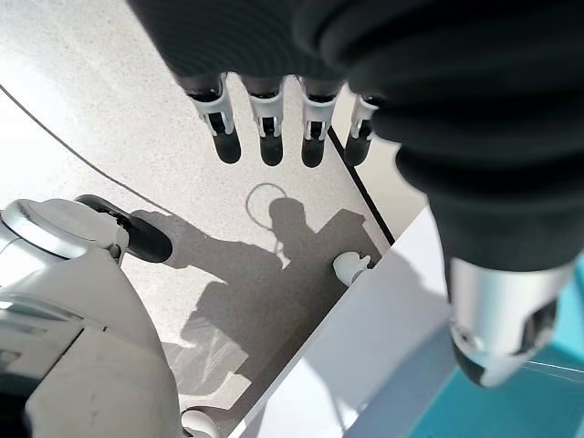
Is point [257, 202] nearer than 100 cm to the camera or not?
Yes.
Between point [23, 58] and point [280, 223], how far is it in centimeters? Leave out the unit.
58.5
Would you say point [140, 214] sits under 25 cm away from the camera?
No.
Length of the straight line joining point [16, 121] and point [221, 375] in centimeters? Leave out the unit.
69.5
